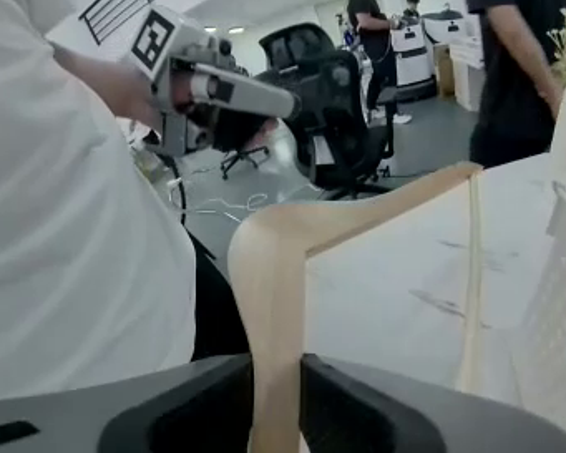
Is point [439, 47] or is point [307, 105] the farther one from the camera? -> Point [439, 47]
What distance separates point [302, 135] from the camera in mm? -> 1273 mm
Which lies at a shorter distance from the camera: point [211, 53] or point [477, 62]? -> Point [211, 53]
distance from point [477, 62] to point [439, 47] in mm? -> 1114 mm
